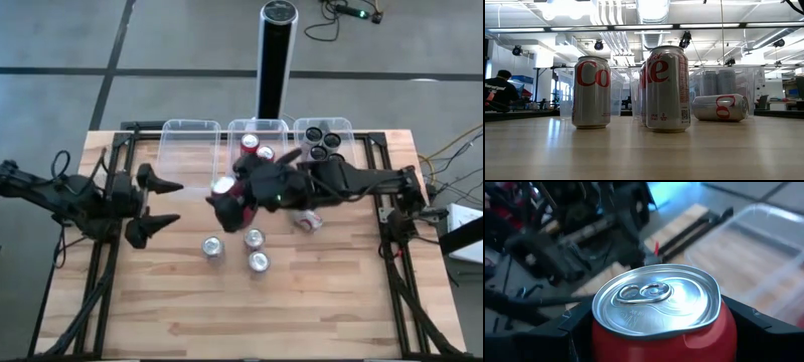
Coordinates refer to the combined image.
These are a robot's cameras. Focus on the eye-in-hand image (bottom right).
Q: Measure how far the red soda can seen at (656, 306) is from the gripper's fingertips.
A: roughly 3.4 centimeters
